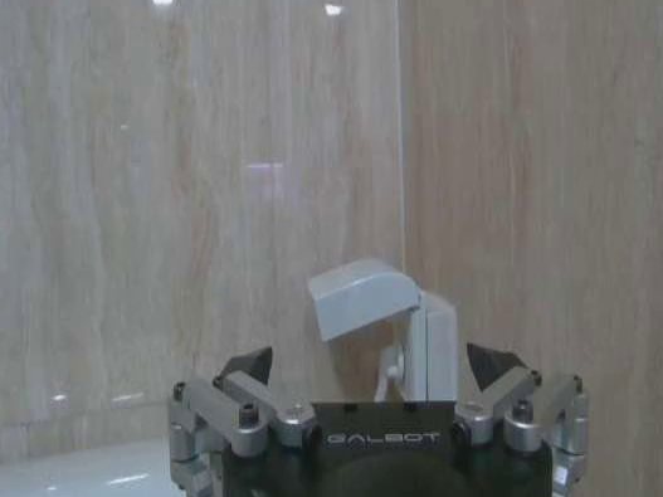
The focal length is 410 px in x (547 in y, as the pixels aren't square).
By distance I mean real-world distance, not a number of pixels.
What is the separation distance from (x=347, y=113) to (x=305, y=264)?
0.139m

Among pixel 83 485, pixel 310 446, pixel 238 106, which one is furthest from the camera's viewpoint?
pixel 238 106

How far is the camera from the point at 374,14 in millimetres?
478

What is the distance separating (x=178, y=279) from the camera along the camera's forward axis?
432mm

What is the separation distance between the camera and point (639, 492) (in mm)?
203

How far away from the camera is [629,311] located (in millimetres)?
204

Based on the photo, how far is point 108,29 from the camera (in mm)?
435

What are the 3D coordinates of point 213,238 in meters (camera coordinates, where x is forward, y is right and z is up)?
(0.439, -0.124, 0.008)

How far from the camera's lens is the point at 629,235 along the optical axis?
20.2 cm

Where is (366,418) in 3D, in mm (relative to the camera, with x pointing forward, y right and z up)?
(133, 12, -42)

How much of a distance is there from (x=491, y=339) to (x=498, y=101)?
0.491 feet

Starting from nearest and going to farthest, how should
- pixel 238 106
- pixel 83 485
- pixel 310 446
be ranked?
pixel 310 446, pixel 83 485, pixel 238 106

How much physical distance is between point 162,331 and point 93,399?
0.086 metres

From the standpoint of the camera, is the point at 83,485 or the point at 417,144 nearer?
the point at 83,485

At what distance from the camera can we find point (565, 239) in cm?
24.9

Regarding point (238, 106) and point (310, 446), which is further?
point (238, 106)

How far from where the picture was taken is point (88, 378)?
1.394 feet

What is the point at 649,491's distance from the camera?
0.198 meters

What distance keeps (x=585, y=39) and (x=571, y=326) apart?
13.0cm

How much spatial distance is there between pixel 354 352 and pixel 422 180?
0.554ft

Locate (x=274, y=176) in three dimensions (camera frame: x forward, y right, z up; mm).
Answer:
(452, -61, 59)

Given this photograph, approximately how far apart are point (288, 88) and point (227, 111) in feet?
0.231
